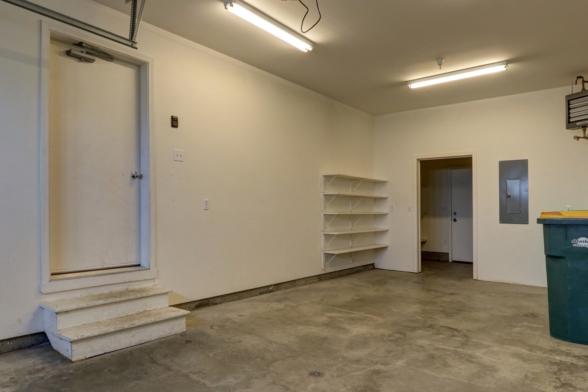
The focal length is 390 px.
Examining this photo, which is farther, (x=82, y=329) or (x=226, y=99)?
(x=226, y=99)

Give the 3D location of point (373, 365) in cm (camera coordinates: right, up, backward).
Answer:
(55, -119, -272)

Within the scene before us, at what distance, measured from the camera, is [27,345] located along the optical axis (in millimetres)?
2912

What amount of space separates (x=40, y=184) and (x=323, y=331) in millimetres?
2694

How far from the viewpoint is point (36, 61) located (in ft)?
10.1

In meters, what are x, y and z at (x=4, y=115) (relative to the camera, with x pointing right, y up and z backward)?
(-2.21, 0.61, -2.88)

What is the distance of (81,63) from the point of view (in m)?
3.53

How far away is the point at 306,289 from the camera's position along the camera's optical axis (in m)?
5.44

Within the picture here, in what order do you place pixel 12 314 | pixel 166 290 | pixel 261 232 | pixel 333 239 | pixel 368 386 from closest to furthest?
pixel 368 386 < pixel 12 314 < pixel 166 290 < pixel 261 232 < pixel 333 239

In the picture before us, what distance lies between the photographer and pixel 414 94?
20.7ft

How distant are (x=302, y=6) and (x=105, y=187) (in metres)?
2.46

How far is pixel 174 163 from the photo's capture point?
4.06 meters

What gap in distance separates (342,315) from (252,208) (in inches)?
68.9

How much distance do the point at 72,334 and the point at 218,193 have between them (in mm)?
2202

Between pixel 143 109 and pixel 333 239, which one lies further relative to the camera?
pixel 333 239

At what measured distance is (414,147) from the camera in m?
7.19

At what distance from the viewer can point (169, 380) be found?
95.2 inches

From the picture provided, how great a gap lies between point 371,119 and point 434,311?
14.2 feet

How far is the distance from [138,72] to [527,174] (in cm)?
557

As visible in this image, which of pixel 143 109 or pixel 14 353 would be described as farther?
pixel 143 109

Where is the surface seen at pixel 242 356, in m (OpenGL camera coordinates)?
(-0.39, -1.20, -2.85)

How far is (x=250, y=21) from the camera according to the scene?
3.73 metres

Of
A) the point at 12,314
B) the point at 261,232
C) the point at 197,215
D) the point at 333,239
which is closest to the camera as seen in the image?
the point at 12,314
